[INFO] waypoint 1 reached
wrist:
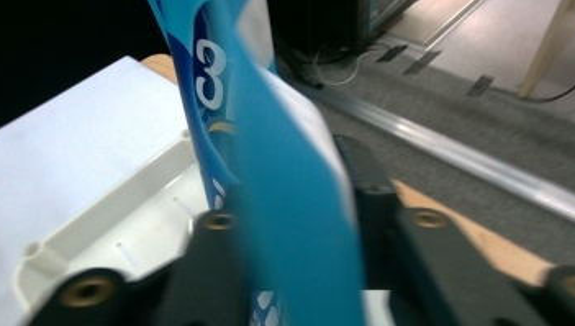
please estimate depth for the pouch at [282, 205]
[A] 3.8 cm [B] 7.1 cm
B
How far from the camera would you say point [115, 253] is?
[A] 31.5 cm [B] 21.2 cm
A
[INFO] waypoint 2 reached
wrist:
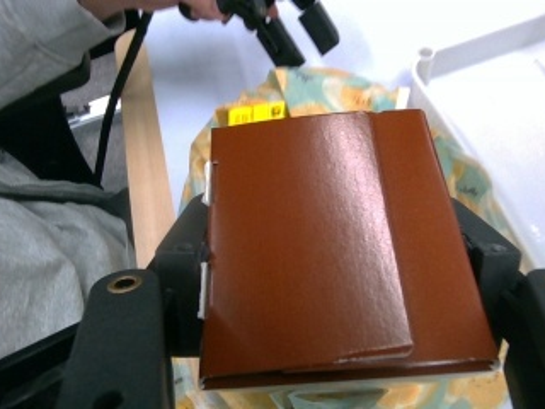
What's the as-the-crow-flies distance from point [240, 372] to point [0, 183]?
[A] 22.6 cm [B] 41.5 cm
B
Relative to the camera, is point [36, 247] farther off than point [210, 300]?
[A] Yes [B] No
A
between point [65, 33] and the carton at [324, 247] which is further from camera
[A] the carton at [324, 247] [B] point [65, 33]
B
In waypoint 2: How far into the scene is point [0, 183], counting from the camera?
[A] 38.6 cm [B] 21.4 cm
A
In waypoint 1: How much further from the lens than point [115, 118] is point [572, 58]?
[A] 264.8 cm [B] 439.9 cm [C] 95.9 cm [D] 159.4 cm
C
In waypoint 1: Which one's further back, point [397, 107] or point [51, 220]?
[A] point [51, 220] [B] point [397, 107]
B
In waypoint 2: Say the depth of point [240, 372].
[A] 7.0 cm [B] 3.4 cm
A
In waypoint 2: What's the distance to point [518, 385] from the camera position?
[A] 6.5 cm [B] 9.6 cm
A
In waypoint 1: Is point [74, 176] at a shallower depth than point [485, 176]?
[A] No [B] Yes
B
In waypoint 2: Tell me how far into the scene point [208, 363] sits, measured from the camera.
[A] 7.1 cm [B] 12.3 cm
A
